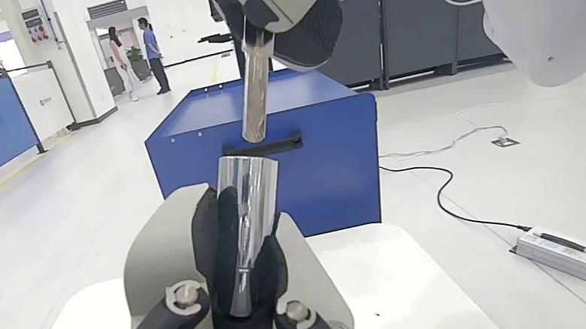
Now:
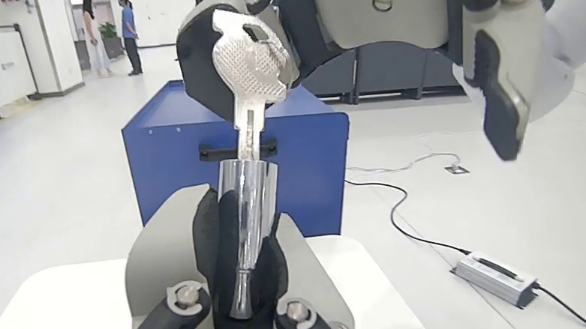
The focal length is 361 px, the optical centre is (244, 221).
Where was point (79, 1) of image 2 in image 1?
[104, 31]
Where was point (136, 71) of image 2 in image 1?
[164, 89]
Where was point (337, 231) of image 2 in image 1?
[377, 219]
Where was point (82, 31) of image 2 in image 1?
[111, 58]
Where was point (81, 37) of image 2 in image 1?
[111, 64]
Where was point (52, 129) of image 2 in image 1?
[92, 155]
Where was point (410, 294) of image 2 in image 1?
[467, 279]
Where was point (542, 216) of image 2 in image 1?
out of view
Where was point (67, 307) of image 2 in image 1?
[109, 321]
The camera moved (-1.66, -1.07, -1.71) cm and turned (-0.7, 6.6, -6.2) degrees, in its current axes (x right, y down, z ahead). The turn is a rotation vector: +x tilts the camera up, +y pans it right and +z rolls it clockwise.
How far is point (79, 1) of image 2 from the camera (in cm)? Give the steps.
Same point in image 1: (104, 31)
Lens distortion: too large to triangulate
Depth: about 597.5 cm
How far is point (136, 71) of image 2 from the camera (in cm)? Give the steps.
Same point in image 1: (164, 89)
Lens distortion: small
With the camera's turn undone = (164, 89) rotated by (0.7, -6.6, 6.2) degrees = (134, 69)
Parallax in x = 134 - 136 = -2 px, too small to triangulate
Depth: about 625.2 cm
